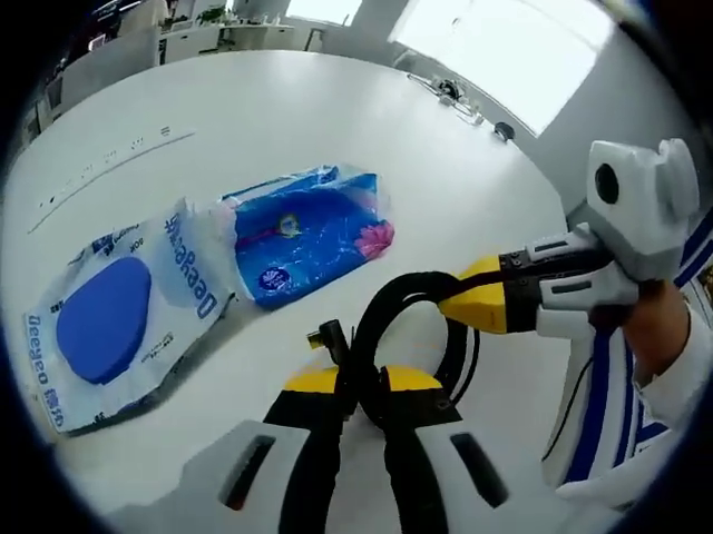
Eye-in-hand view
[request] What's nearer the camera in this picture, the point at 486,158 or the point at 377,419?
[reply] The point at 377,419.
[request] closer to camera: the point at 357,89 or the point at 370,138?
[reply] The point at 370,138.
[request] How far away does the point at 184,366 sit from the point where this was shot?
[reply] Around 10.0 centimeters.
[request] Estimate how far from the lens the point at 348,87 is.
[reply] Around 43.8 centimeters.
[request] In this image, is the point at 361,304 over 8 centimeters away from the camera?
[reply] Yes.
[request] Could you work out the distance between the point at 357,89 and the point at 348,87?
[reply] Around 2.4 centimeters.
